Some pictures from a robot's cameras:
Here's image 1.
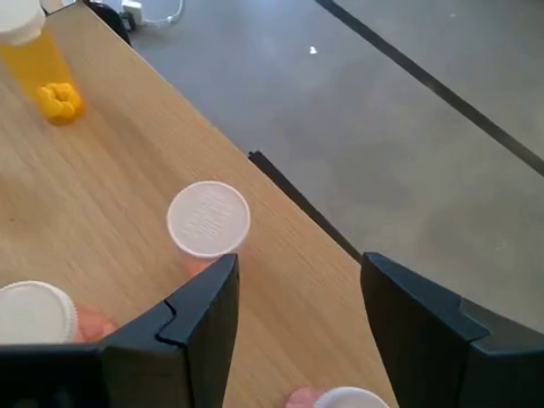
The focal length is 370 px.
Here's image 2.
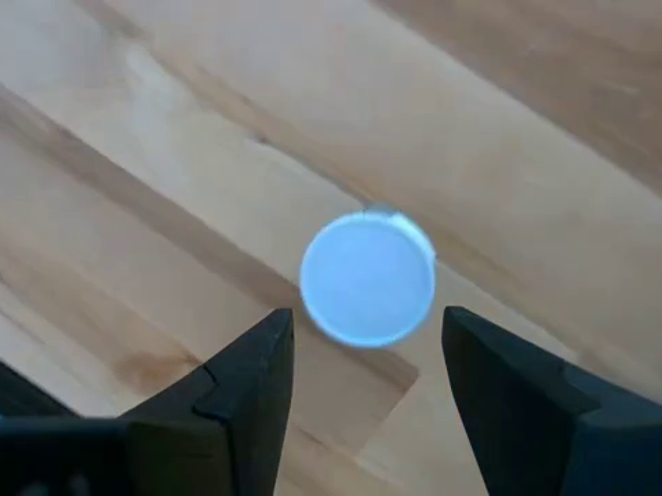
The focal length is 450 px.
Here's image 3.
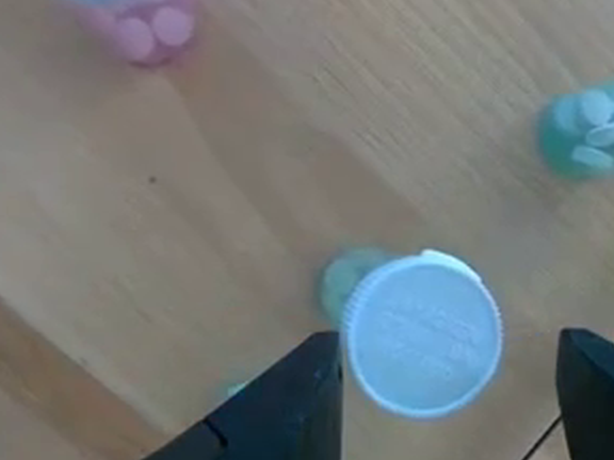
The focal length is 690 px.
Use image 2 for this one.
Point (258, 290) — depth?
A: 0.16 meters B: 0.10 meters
A

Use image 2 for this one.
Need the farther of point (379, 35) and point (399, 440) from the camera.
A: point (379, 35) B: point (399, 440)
B

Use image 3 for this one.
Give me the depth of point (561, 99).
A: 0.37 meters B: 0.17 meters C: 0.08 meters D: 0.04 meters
B

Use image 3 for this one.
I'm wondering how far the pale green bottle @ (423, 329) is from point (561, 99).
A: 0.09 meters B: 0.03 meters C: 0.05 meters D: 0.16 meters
A

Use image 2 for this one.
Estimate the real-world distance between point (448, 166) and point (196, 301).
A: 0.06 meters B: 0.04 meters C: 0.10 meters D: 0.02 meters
C

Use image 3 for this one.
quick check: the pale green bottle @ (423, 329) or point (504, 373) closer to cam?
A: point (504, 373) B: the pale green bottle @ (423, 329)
B

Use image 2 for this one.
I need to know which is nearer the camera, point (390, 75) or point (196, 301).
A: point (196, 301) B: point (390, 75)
B

